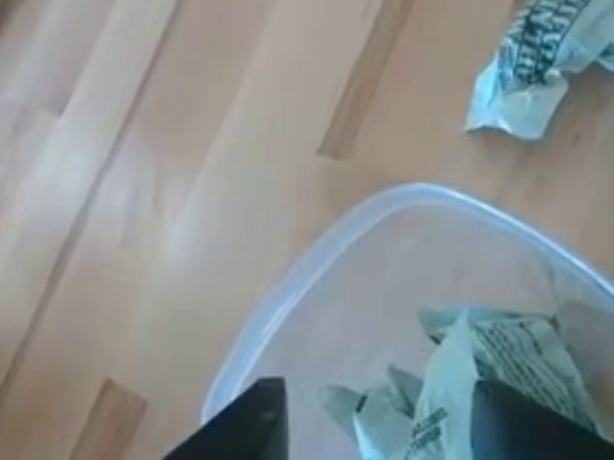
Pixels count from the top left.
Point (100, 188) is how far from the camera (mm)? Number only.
281
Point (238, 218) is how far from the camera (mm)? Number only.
241
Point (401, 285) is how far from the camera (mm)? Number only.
202
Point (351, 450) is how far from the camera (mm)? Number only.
191
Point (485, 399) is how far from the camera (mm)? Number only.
98
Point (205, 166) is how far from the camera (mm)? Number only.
256
